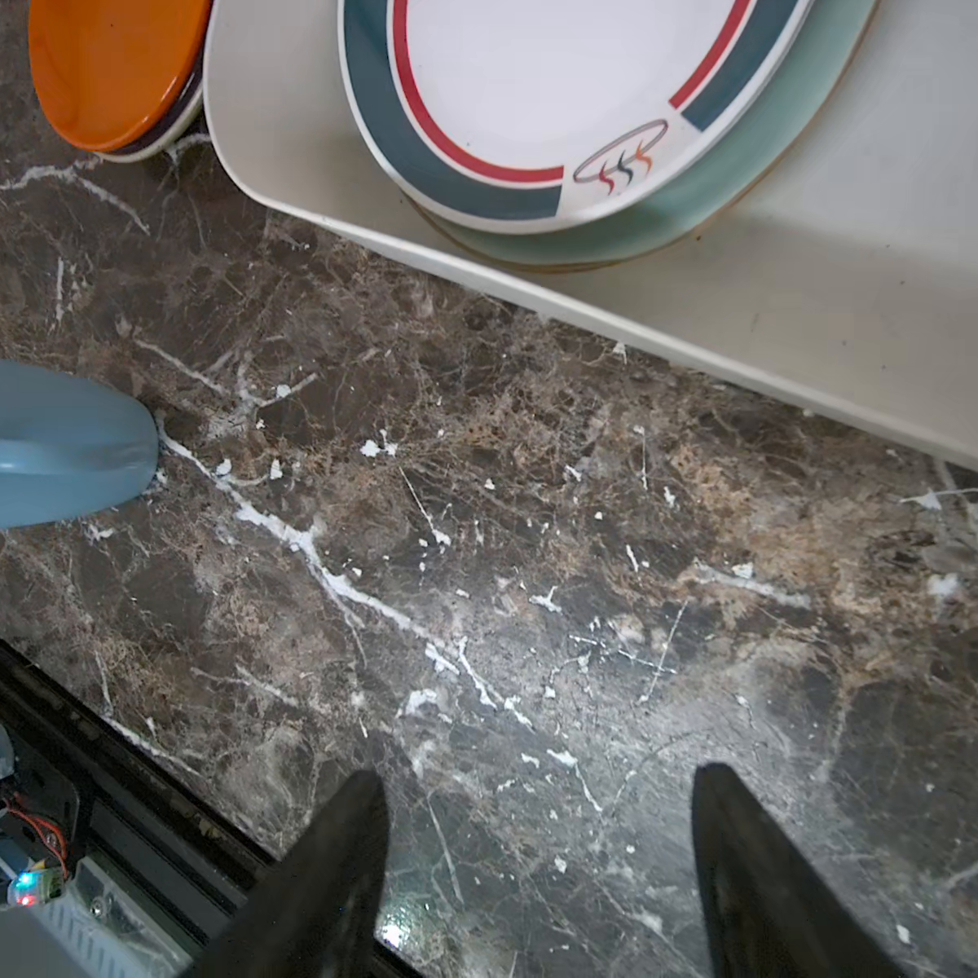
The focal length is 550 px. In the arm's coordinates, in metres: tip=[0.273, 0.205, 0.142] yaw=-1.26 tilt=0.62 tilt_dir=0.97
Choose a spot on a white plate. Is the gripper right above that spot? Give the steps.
White plate: pixel (527, 110)
Going straight down, the gripper lands at: (669, 623)
Error right in the image ~ -0.047 m
Error up in the image ~ 0.182 m
Image right, in the arm's axes = (cos(yaw), sin(yaw)) = (cos(-1.26), sin(-1.26)) = (0.306, -0.952)
Image up, in the arm's axes = (-sin(yaw), cos(yaw)) = (0.952, 0.306)
Move = error right * image right + error up * image up = -0.047 * (0.306, -0.952) + 0.182 * (0.952, 0.306) = (0.159, 0.100) m
Target = tip + move = (0.273, 0.205) + (0.159, 0.100) = (0.432, 0.305) m
Length of the move = sqrt(0.159**2 + 0.100**2) = 0.188 m
Lined up (within 0.02 m)? 0.188 >= 0.02, so no
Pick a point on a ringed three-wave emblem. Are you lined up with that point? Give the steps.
Ringed three-wave emblem: pixel (609, 168)
Going straight down, the gripper lands at: (669, 623)
Error right in the image ~ -0.014 m
Error up in the image ~ 0.153 m
Image right, in the arm's axes = (cos(yaw), sin(yaw)) = (cos(-1.26), sin(-1.26)) = (0.306, -0.952)
Image up, in the arm's axes = (-sin(yaw), cos(yaw)) = (0.952, 0.306)
Move = error right * image right + error up * image up = -0.014 * (0.306, -0.952) + 0.153 * (0.952, 0.306) = (0.141, 0.060) m
Target = tip + move = (0.273, 0.205) + (0.141, 0.060) = (0.414, 0.265) m
Length of the move = sqrt(0.141**2 + 0.060**2) = 0.153 m
Lined up (within 0.02 m)? 0.153 >= 0.02, so no
